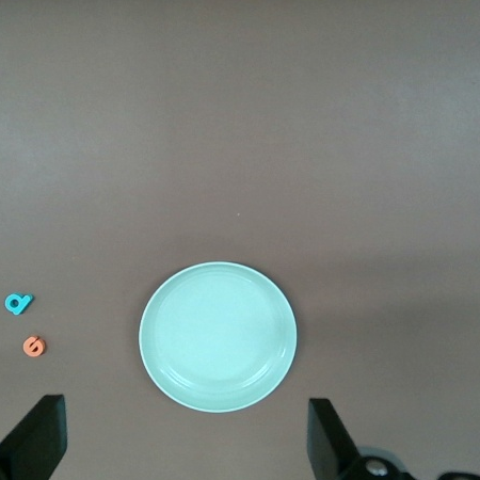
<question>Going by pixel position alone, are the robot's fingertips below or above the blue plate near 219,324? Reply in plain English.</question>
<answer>In the picture, the robot's fingertips are below the blue plate near 219,324.</answer>
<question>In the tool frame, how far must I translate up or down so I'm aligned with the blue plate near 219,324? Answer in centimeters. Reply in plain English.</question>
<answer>In the gripper's own frame, the vertical correction needed to align with the blue plate near 219,324 is 7.2 cm down.</answer>
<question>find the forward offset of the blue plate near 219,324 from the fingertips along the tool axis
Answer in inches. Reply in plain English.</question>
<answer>Projected onto the approach axis, the distance from the fingertips to the blue plate near 219,324 comes to 14.4 in.</answer>
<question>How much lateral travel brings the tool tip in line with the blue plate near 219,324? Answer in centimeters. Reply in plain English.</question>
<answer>The left/right displacement of the blue plate near 219,324 relative to the tool tip is 1.6 cm right.</answer>
